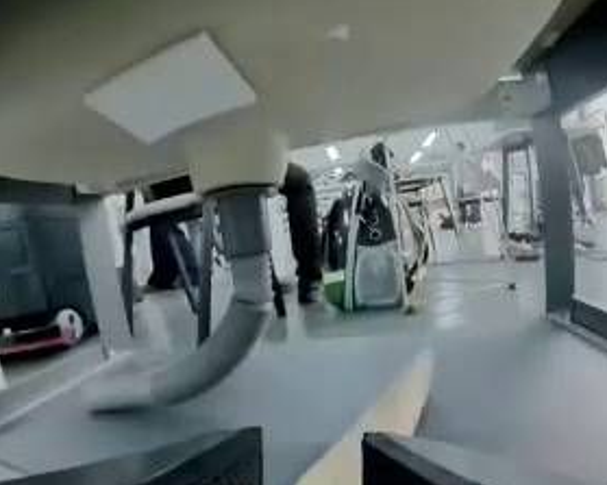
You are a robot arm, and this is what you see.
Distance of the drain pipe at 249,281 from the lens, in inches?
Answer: Maybe 9.6 inches.
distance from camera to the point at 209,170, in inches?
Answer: 9.1 inches, roughly.
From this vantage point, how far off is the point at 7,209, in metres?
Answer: Roughly 0.907 metres from the viewpoint.
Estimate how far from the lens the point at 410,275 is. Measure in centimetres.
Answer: Somewhere near 95.9 centimetres.
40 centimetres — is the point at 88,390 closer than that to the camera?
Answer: Yep.
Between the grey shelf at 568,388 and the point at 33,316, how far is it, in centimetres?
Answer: It comes to 135.8 centimetres.
